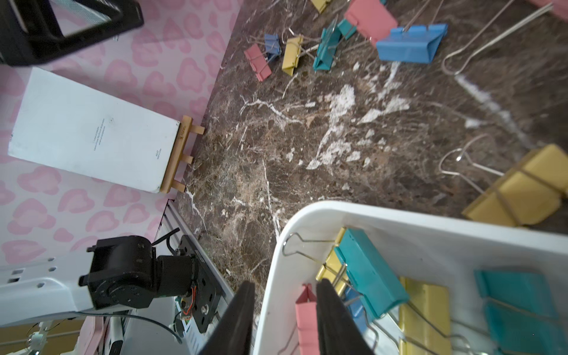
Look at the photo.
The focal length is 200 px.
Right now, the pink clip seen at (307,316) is 7.4 centimetres from the gripper tips.
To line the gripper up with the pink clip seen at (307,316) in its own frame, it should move 1.9 centimetres to the right and 6.6 centimetres down.
